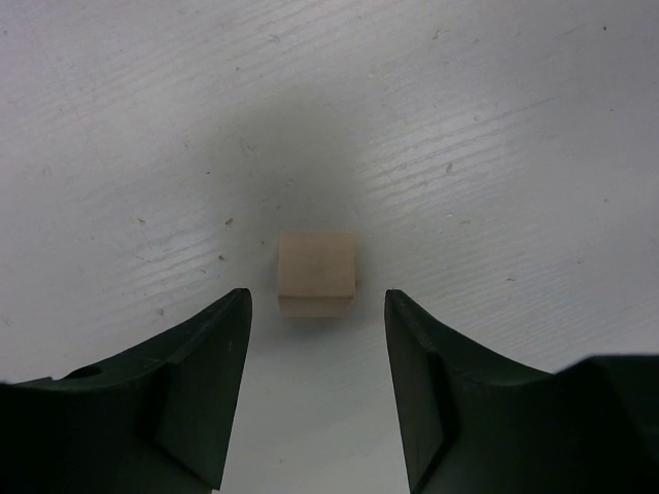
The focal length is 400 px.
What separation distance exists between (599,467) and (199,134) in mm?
143

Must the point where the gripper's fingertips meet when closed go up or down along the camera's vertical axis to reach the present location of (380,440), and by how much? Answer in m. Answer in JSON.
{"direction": "down", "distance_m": 0.071}

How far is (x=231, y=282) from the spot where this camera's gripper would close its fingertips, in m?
0.040

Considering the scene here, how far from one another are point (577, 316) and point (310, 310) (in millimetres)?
125

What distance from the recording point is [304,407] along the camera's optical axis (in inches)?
7.35

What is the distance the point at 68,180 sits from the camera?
0.142 metres

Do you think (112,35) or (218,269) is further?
(218,269)

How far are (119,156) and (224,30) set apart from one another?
5.7 cm

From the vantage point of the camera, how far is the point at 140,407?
0.214ft

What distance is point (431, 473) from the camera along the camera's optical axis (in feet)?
0.271

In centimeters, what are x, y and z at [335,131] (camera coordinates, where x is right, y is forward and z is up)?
(0.0, 15.0, 4.5)

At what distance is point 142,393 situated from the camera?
66mm

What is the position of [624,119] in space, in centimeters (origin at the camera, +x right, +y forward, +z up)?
(11.7, 16.0, 5.3)

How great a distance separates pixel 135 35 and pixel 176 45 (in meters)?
0.013

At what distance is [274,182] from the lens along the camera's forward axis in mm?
154

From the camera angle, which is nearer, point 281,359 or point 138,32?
point 138,32

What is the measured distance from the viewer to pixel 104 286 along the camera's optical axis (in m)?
0.157

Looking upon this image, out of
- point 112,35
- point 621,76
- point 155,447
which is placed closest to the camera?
point 155,447

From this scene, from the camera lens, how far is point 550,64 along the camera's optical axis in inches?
5.91

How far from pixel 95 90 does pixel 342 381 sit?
150 millimetres

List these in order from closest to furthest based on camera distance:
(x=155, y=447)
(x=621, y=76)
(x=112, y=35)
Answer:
(x=155, y=447), (x=112, y=35), (x=621, y=76)

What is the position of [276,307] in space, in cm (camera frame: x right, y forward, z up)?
(-2.5, 17.1, -2.4)

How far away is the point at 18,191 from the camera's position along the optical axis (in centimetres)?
14.2

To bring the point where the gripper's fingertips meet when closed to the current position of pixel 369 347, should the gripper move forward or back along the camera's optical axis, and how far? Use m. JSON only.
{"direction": "forward", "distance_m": 0.032}

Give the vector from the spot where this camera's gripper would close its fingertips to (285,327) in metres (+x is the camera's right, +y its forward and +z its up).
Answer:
(-0.014, 0.025, -0.009)

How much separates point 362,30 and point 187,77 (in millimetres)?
63
